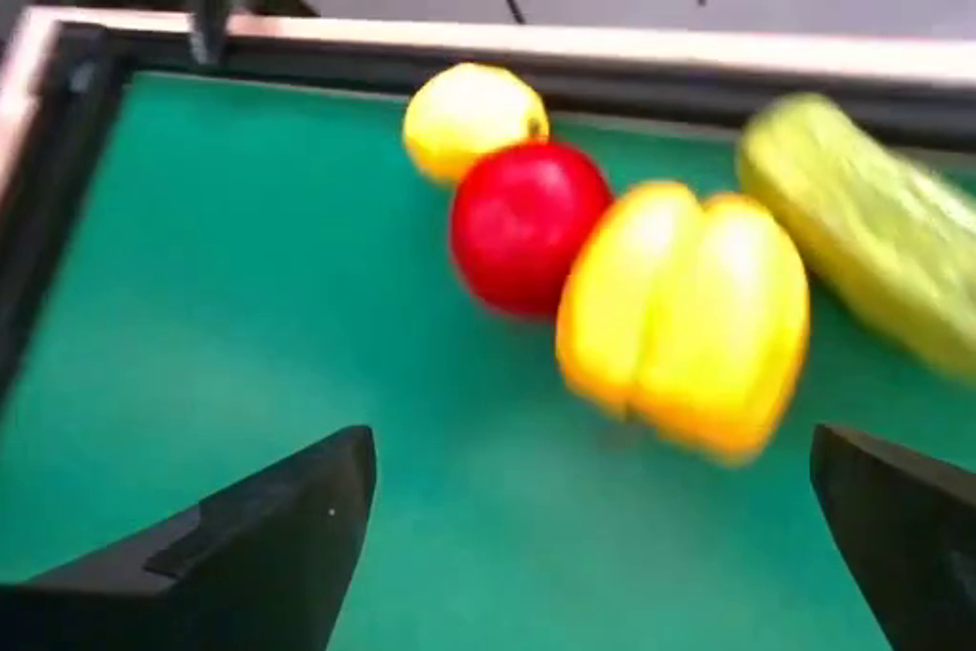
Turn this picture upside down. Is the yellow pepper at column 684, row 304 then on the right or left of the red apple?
Left.
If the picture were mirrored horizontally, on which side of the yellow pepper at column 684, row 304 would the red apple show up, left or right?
Right.
